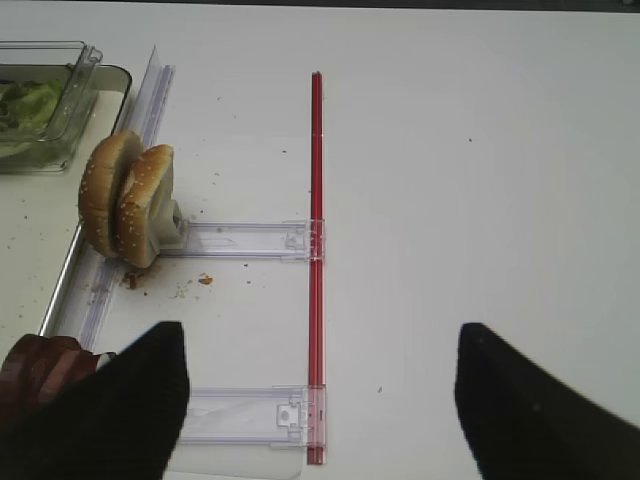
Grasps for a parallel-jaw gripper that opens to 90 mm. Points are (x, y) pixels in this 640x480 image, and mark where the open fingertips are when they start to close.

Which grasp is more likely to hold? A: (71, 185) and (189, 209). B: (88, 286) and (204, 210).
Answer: A

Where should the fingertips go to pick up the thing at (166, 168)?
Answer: [[71, 190], [192, 190]]

